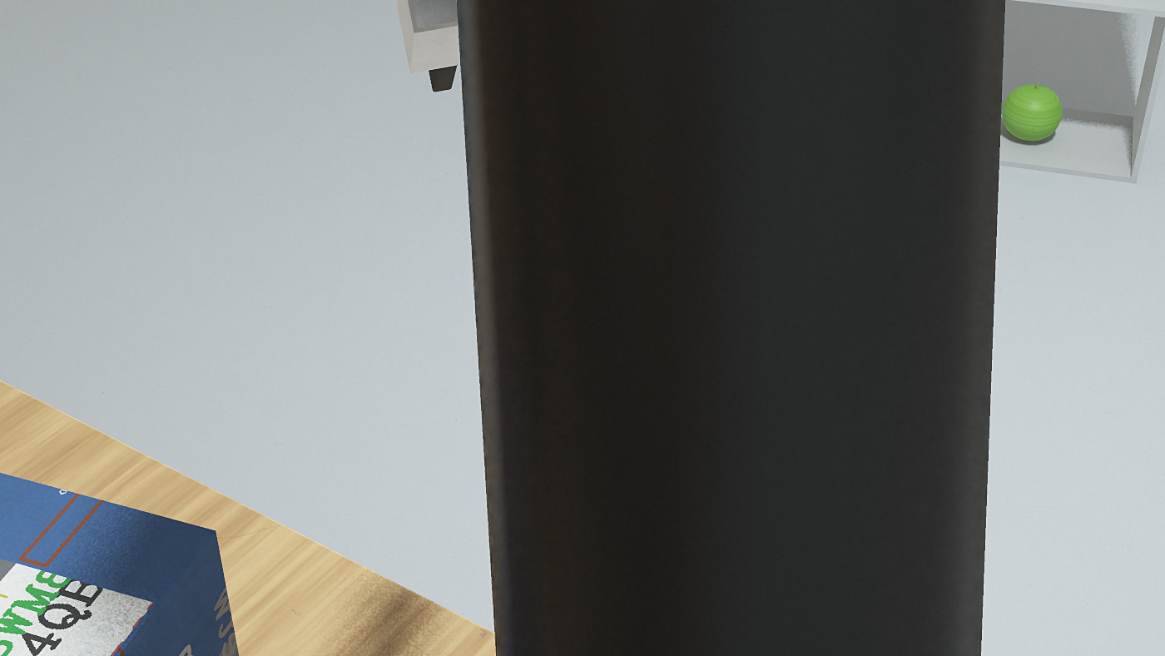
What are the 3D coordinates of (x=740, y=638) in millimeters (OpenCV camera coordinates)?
(20, 39, 213)

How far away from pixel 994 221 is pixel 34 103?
7.442 feet

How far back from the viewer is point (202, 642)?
404mm

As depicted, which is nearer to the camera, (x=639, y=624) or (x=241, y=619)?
(x=639, y=624)

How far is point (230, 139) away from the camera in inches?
88.21

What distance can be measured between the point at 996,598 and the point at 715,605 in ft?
4.67

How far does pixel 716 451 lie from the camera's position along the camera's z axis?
206 millimetres

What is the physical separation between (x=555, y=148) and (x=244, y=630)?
16.85 inches

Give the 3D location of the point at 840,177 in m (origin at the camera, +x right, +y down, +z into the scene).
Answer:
(0.030, -0.017, 0.196)

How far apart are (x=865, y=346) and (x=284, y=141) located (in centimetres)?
208.9

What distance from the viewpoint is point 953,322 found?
0.695ft

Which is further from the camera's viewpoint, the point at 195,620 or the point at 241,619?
the point at 241,619

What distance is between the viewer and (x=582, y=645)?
0.22 meters

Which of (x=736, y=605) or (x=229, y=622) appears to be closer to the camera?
(x=736, y=605)

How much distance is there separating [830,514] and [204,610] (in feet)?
0.76

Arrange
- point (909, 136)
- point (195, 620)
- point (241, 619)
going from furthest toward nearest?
point (241, 619)
point (195, 620)
point (909, 136)

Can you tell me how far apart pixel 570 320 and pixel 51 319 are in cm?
181.9

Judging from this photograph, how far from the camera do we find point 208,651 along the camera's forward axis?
40.7 cm

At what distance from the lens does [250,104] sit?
2315mm

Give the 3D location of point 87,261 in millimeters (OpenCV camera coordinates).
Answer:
(-587, -79, 2016)

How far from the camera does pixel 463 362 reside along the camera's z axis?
1.86 meters

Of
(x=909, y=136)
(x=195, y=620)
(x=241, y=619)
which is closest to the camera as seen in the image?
(x=909, y=136)

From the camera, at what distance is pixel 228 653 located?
418 mm
